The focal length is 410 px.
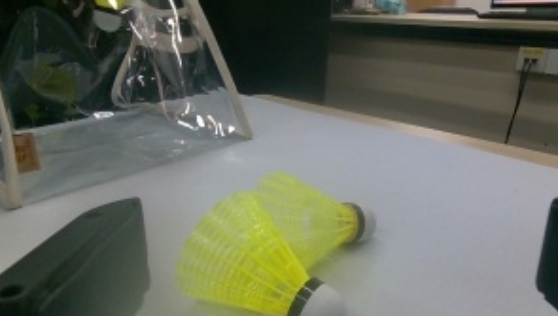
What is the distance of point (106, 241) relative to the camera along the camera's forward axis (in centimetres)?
7.2

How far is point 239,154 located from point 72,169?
0.16 metres

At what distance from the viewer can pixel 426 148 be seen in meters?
0.44

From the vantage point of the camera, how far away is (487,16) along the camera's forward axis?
1340 mm

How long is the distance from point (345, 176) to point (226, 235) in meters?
0.20

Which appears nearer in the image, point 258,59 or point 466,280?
point 466,280

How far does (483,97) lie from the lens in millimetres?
1310

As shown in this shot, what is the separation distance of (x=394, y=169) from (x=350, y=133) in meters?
0.12

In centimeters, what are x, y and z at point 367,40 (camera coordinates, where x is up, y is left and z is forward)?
(44.5, -34.2, 158.0)

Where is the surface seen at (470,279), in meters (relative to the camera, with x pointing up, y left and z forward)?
(-0.072, -0.114, 0.233)

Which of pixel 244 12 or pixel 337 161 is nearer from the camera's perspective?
pixel 337 161

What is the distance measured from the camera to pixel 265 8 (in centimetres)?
113.5

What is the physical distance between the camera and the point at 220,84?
48.6 cm

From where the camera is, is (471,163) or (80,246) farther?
(471,163)

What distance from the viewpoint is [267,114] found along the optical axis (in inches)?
23.30

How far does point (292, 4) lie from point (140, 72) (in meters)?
0.83

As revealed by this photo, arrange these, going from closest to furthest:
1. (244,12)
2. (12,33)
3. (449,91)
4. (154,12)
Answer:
(12,33), (154,12), (244,12), (449,91)

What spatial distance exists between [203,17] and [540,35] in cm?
109.5

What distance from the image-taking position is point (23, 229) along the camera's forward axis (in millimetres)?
306

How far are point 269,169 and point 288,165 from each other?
21mm

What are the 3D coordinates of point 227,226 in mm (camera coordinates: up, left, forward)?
(-34, 25, 205)

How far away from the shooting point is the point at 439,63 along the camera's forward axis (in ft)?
4.57

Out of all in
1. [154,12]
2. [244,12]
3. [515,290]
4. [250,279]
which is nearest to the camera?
[250,279]
